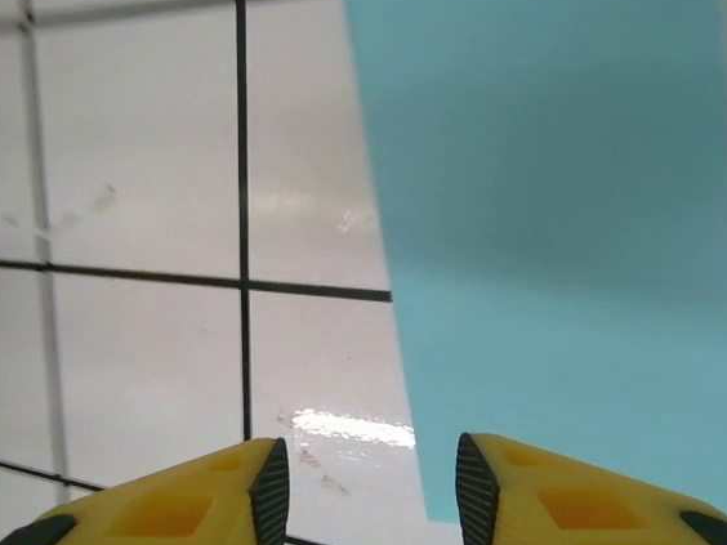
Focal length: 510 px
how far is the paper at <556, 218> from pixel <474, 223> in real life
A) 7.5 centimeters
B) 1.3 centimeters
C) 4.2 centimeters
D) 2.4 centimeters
D) 2.4 centimeters
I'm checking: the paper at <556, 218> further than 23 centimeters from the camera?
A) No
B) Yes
A) No
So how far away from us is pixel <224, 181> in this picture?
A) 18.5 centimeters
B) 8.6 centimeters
A) 18.5 centimeters
